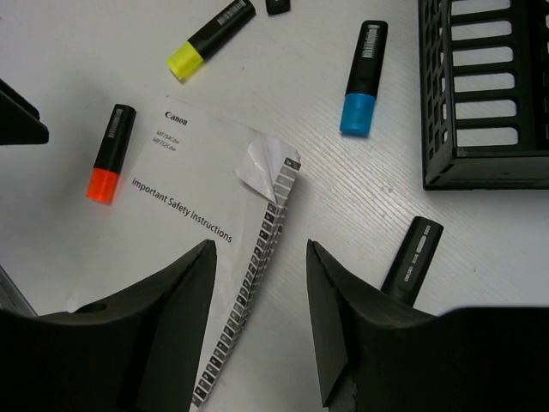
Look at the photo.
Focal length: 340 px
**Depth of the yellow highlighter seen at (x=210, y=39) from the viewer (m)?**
~0.335 m

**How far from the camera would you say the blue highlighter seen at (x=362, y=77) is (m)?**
~0.293 m

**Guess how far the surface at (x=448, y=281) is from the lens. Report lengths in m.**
~0.269 m

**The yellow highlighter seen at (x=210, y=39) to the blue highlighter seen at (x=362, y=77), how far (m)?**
~0.158 m

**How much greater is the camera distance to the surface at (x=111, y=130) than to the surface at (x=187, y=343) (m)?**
~0.251 m

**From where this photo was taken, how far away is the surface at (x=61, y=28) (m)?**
~0.404 m

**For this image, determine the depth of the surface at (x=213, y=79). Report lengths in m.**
~0.345 m

